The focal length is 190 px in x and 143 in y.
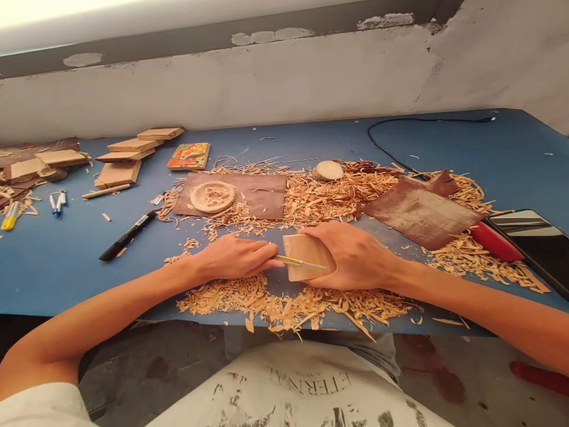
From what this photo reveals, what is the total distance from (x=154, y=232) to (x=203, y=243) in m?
0.11

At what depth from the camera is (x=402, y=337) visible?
3.200 feet

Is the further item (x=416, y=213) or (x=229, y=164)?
(x=229, y=164)

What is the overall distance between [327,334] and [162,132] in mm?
815

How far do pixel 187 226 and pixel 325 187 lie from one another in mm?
290

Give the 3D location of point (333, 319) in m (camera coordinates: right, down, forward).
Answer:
(0.064, 0.190, 0.269)

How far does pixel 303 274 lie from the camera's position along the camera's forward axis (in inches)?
10.51

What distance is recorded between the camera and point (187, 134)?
0.53 metres

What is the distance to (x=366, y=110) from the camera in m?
0.53

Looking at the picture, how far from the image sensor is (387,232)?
1.139ft

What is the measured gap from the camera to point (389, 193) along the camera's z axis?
37.1cm

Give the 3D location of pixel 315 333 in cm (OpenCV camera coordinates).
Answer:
(7.7, 41.9, 51.5)

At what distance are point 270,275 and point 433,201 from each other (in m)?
0.32

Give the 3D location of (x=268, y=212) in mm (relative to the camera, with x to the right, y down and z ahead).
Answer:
(-32, -4, 354)

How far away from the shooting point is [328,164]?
404 mm

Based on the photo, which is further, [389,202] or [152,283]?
[389,202]

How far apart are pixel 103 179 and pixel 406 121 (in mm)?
760

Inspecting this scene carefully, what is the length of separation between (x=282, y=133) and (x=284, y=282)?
1.555 feet

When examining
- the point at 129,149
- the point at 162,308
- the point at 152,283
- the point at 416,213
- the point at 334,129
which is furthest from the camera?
the point at 334,129

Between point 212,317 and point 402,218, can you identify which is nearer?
point 212,317

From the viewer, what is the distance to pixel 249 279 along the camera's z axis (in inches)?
11.54

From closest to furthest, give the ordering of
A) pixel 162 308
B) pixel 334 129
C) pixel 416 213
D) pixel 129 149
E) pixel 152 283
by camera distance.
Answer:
1. pixel 152 283
2. pixel 162 308
3. pixel 416 213
4. pixel 129 149
5. pixel 334 129

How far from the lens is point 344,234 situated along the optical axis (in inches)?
10.03
